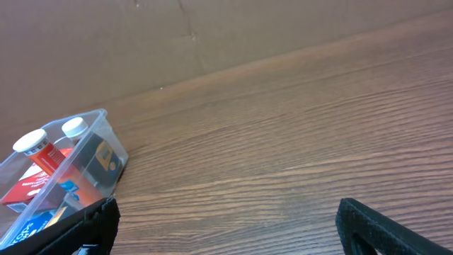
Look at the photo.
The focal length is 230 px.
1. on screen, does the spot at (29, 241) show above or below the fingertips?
Below
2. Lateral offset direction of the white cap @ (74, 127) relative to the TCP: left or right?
Left
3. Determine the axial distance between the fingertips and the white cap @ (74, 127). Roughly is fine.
Around 9 in
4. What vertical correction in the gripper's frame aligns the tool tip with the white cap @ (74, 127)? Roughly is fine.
Down by 3 in
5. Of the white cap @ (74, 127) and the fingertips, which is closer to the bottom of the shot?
The fingertips
